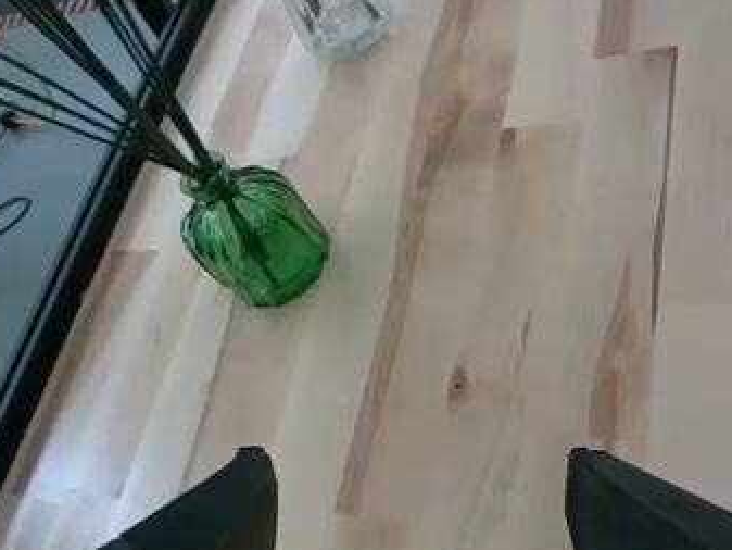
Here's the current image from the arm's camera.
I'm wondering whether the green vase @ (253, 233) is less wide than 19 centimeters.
yes
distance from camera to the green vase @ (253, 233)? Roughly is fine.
about 14 inches
